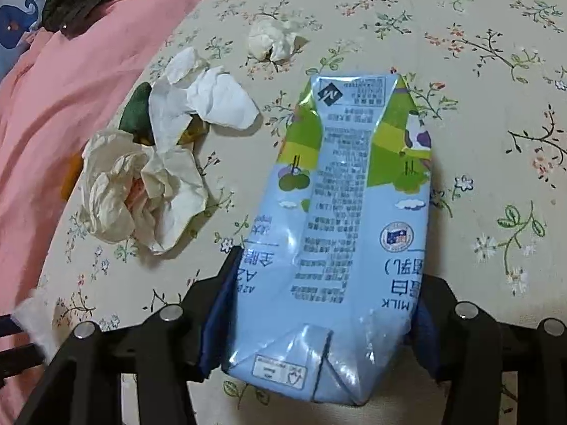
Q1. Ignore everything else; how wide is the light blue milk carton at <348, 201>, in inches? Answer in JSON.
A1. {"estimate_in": 2.3}

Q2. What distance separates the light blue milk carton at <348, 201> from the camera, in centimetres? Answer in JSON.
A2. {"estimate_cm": 10.3}

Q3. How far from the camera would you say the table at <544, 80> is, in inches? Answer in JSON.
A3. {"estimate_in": 5.5}

